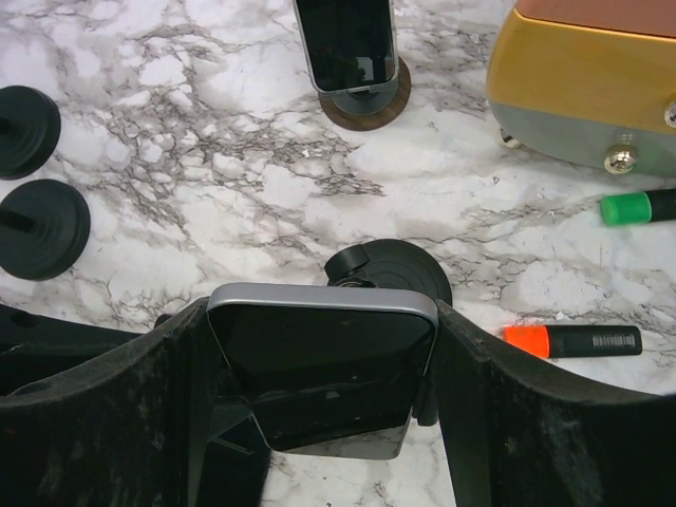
Depth-wise, which is further back, the surface at (33, 150) or the surface at (225, 375)? Tell me briefly.

It's the surface at (33, 150).

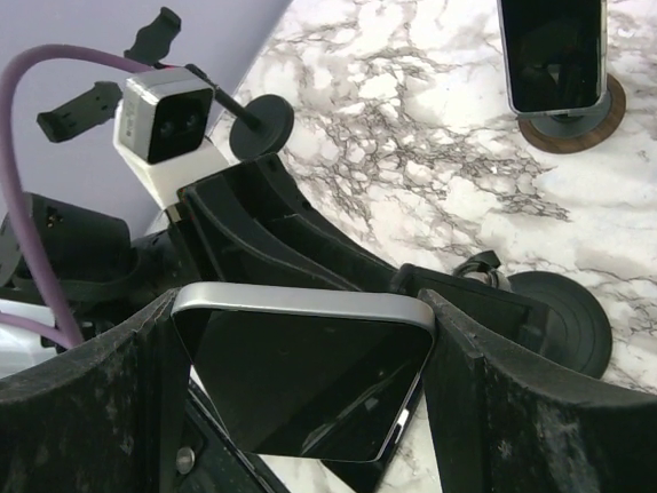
Depth-wise, which is further back, the surface at (243, 240) or the surface at (386, 256)? Tell me briefly.

It's the surface at (386, 256).

